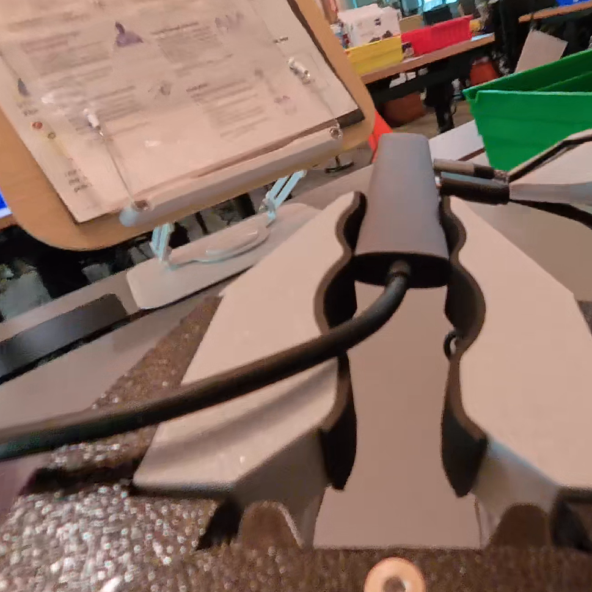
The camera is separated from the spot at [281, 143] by 47 cm.
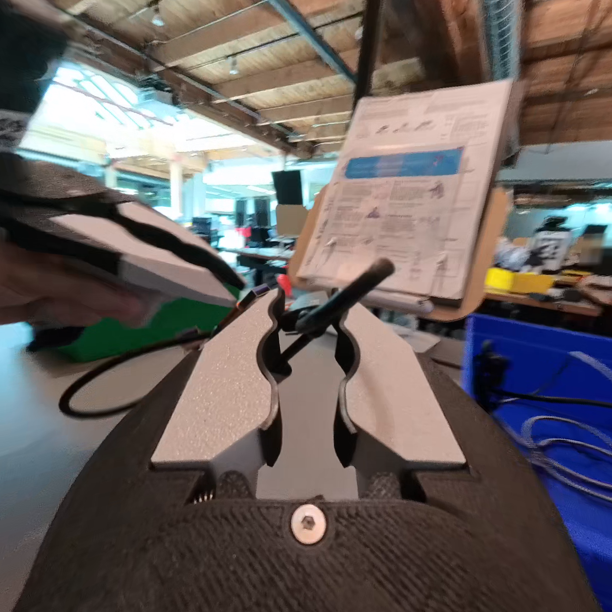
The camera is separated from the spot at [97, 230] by 17 cm.
